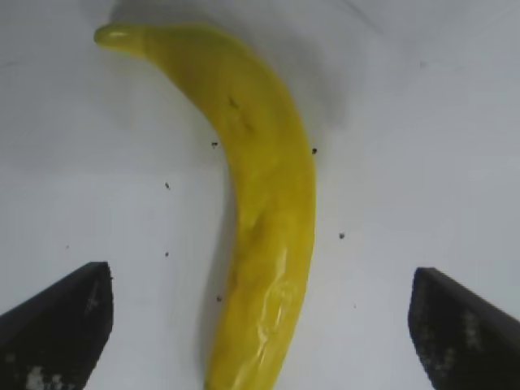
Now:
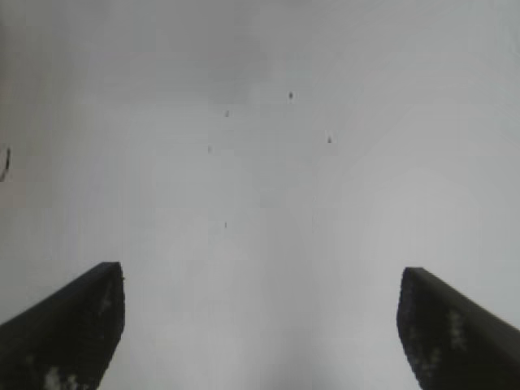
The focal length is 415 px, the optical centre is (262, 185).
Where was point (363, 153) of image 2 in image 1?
[368, 263]
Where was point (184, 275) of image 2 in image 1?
out of view
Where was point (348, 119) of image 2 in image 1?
[364, 211]
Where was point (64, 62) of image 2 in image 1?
out of view
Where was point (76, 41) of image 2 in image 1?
out of view
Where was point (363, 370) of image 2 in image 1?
out of view
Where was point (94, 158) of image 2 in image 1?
out of view
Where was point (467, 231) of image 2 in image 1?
out of view
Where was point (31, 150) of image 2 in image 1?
out of view
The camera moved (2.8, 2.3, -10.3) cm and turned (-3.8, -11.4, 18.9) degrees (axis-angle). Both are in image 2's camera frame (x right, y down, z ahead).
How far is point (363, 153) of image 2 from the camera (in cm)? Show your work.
In image 1: (368, 263)
Lens distortion: small
Corrected for the turn = (368, 263) rotated by (3.8, 11.4, -18.9) degrees = (476, 185)
Parallax in x = 476 − 363 = 113 px
Pixels from centre = 476 − 262 = 214 px
Depth = (focal length × move right − pixels from centre × move ahead) ÷ parallax = (415 × 2.8 − 214 × (-10.3)) ÷ 113 = (1162 − (-2204.2)) ÷ 113 = 3366.2 ÷ 113 = 29.8 cm
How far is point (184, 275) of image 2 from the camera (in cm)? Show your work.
In image 1: out of view, so can't triangulate
Estimated depth ≈ 32.2 cm
